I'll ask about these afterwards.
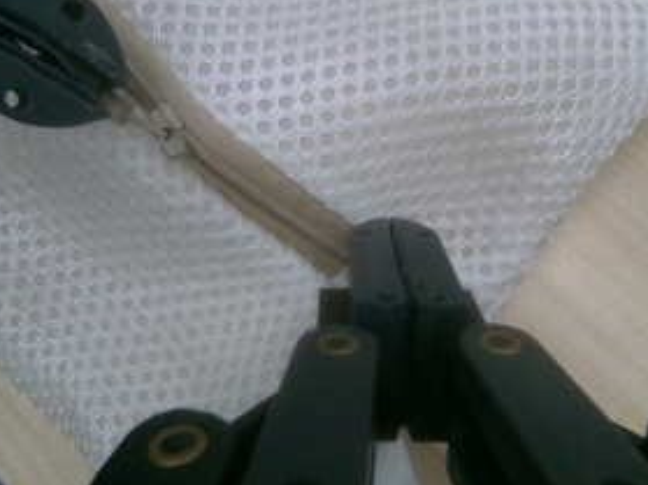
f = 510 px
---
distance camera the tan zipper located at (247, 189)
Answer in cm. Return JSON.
{"value_cm": 10.7}
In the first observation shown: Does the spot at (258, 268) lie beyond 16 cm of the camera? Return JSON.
{"value": false}
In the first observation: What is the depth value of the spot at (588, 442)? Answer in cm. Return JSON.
{"value_cm": 4.5}
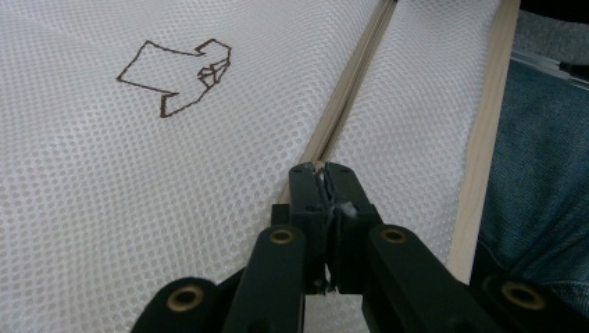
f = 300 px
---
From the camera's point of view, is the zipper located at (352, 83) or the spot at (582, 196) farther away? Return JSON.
{"value": "spot at (582, 196)"}
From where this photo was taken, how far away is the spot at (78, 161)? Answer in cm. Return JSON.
{"value_cm": 14.4}
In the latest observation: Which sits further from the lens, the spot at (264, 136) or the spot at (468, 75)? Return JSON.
{"value": "spot at (468, 75)"}
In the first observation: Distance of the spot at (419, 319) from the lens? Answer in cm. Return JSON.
{"value_cm": 6.4}
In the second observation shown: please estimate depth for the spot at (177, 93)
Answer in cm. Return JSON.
{"value_cm": 18.1}
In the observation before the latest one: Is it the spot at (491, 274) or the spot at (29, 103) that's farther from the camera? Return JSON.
{"value": "spot at (491, 274)"}
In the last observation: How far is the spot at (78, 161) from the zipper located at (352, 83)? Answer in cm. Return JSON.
{"value_cm": 15.1}
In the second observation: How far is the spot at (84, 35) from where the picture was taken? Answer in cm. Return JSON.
{"value_cm": 20.2}
